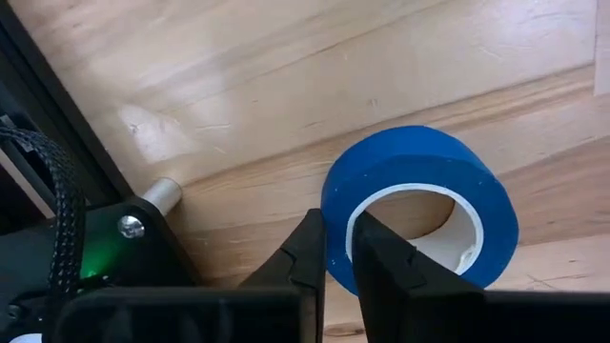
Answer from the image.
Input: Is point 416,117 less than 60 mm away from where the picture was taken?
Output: no
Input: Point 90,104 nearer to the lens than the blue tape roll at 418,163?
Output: no
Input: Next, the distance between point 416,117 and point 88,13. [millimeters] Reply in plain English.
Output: Roughly 117 mm.
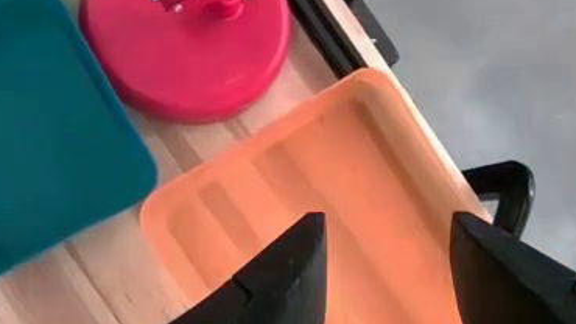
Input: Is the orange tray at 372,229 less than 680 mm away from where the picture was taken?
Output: yes
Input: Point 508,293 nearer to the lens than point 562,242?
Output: yes
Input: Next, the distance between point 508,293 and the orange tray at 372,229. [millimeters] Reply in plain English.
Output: Roughly 321 mm.
